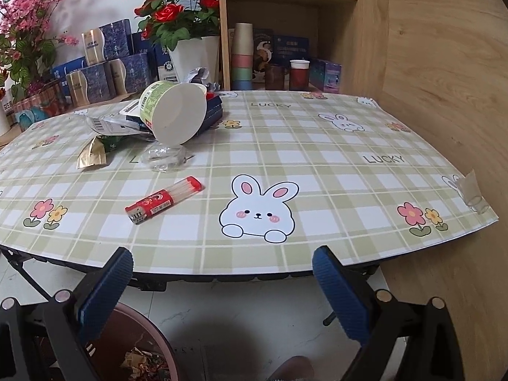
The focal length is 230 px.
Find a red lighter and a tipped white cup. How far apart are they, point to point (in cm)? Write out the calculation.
Red lighter: at (165, 200), depth ~ 21.9 cm
Tipped white cup: at (177, 113), depth ~ 26.5 cm
Gap across the image ~ 10.4 cm
Depth gap = 26.5 - 21.9 = 4.6 cm
Total distance = sqrt(gap across the image**2 + depth gap**2) = sqrt(10.4**2 + 4.6**2) = 11.4 cm
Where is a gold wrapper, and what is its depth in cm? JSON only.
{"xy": [91, 154], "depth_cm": 28.4}
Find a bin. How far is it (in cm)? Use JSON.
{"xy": [150, 333], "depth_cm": 25.2}
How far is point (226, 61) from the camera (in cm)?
57.4
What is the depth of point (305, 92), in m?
0.574
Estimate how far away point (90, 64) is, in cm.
72.3
